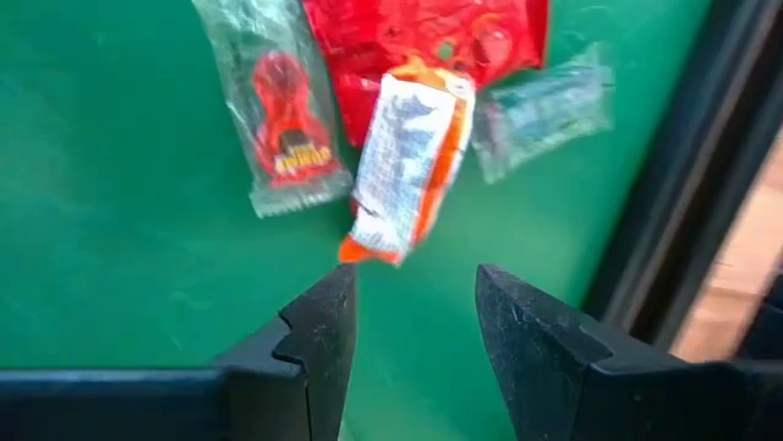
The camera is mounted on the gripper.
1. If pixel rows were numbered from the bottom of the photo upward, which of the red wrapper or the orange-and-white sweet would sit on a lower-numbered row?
The orange-and-white sweet.
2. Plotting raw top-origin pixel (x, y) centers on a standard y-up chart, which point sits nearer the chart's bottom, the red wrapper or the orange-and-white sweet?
The red wrapper.
